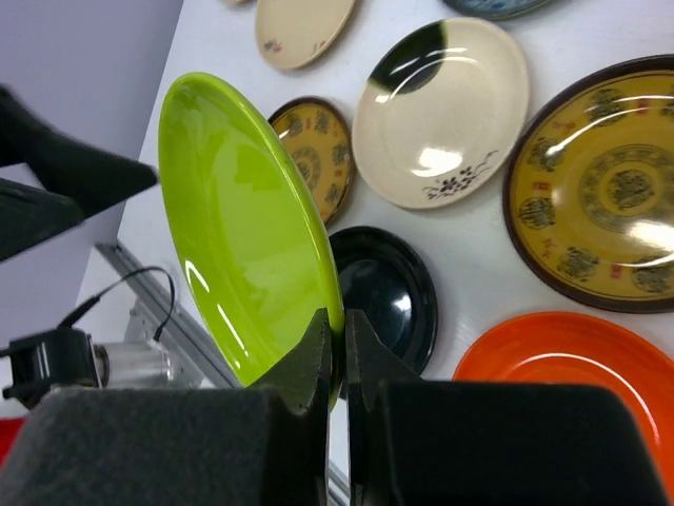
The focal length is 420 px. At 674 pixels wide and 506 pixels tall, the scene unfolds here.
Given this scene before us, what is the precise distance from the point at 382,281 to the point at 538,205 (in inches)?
5.26

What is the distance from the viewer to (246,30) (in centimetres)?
50.5

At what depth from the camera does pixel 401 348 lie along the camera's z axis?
1.085 feet

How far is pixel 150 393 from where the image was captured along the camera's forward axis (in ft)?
0.115

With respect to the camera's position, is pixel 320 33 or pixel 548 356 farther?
pixel 320 33

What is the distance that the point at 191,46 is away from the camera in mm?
584

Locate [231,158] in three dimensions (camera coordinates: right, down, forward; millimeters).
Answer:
(-49, -43, 183)

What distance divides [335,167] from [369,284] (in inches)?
4.63

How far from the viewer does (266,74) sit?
474mm

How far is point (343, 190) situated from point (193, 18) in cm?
40.9

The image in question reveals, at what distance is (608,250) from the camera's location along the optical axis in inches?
9.91

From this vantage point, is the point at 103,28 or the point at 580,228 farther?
the point at 103,28

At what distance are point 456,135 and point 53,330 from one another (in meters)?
0.463

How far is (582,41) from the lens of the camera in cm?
27.3

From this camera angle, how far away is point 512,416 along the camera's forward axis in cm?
3.3

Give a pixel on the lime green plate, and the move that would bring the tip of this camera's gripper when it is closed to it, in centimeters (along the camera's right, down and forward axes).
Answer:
[242, 232], offset (-4.6, -3.5, 5.0)

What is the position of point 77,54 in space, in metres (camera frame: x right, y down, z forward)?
(-0.379, -0.288, 0.586)

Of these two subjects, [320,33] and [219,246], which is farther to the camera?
[320,33]
